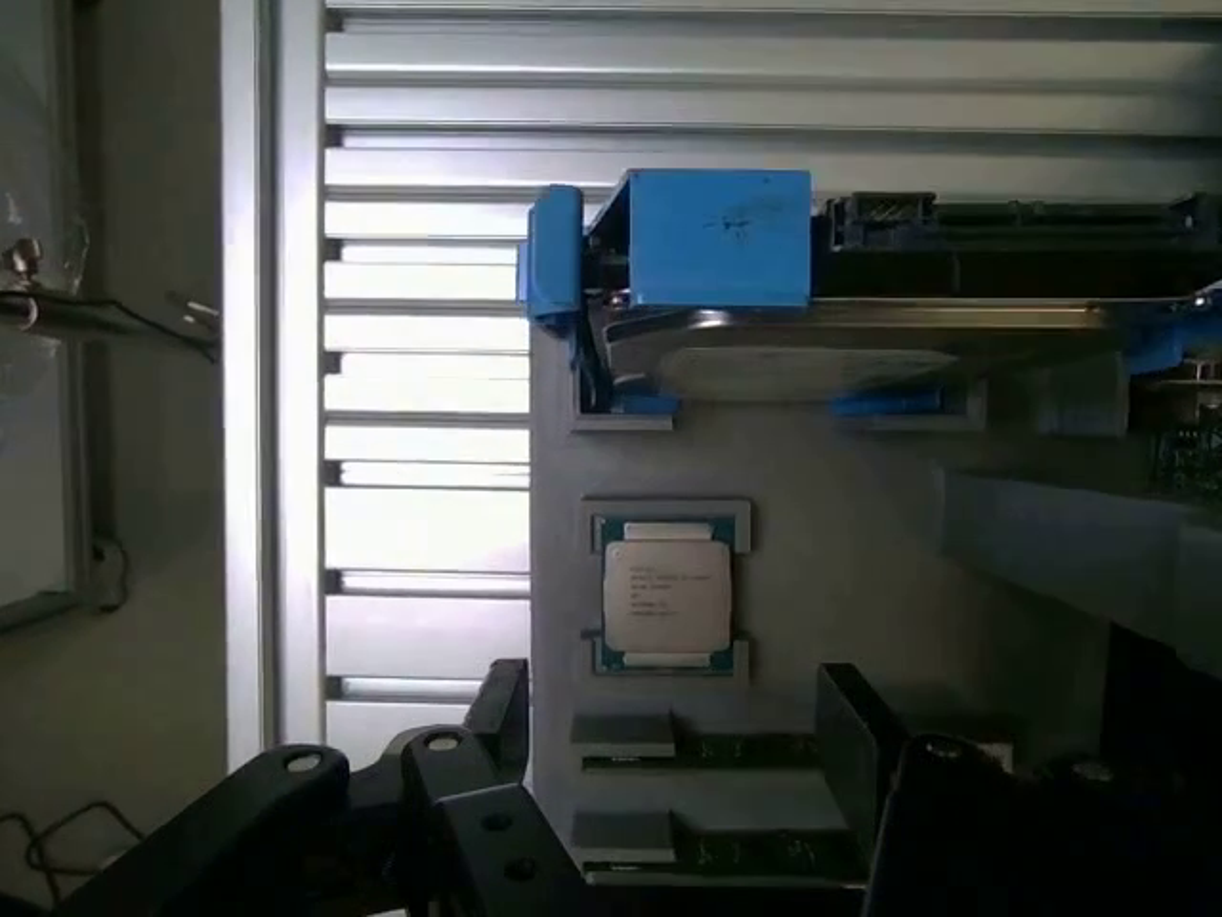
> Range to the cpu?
The distance between the lens and the cpu is 25.2 centimetres.
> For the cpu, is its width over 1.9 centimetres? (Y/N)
Y
